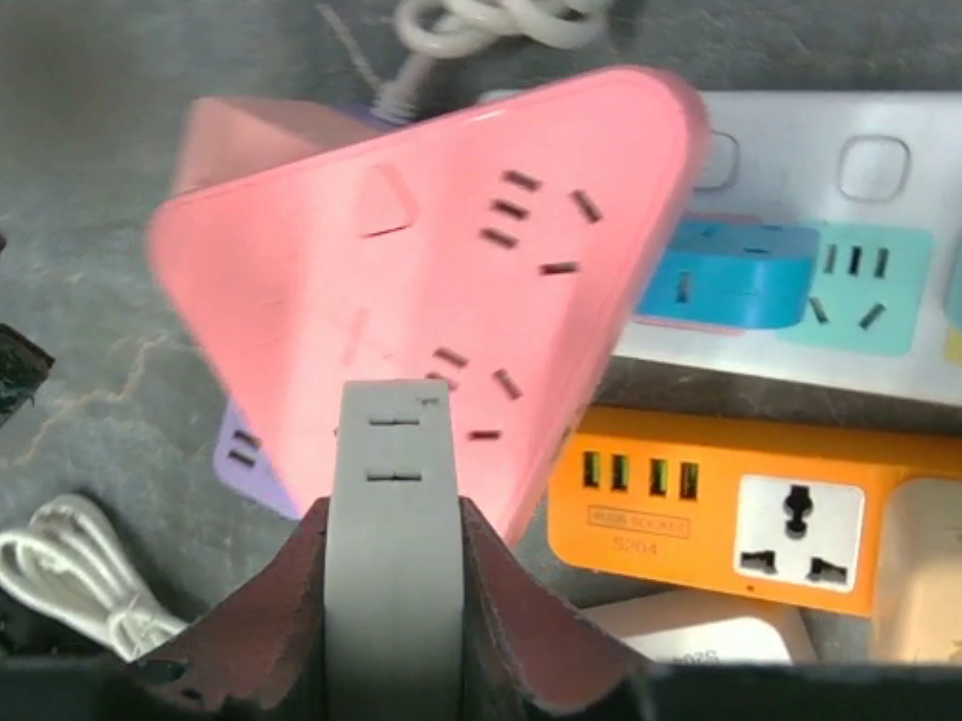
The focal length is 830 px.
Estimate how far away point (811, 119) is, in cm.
21.7
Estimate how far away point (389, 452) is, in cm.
11.3
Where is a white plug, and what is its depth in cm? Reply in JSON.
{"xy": [800, 519], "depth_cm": 24.6}
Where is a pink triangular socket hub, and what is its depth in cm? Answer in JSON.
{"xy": [479, 299], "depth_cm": 17.9}
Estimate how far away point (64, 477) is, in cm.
45.5
